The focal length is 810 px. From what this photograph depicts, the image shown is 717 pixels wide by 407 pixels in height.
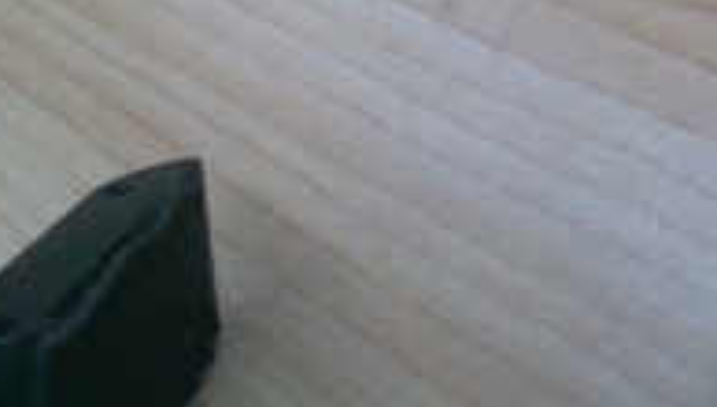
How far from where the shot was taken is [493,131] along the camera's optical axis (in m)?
0.113

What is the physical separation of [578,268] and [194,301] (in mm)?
49

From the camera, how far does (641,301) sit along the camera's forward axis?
0.100 meters

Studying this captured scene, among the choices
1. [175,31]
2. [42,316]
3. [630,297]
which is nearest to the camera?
[42,316]

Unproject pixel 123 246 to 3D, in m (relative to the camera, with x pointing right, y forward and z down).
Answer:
(-0.020, 0.073, 0.003)

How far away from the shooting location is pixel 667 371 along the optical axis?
96mm

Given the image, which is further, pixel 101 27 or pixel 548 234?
pixel 101 27

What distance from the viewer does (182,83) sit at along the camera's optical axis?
0.123 metres

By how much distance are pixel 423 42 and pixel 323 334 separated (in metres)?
0.046

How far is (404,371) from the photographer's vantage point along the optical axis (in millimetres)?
101

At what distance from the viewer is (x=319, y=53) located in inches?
4.81

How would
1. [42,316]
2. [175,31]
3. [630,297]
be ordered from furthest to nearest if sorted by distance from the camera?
[175,31] → [630,297] → [42,316]

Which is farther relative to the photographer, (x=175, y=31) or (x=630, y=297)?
(x=175, y=31)

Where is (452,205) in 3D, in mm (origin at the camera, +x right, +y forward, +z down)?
(13, 109, 0)

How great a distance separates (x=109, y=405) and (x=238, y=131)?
5.6 centimetres

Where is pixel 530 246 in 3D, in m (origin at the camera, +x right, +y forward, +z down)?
(0.023, 0.105, 0.006)

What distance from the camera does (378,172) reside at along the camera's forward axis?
11.3 centimetres

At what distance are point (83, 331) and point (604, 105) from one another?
0.255 ft

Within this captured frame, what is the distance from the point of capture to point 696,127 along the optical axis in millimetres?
109

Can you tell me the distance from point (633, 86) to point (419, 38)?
0.108 ft

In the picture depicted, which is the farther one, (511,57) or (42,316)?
(511,57)

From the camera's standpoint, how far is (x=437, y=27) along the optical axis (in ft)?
0.398
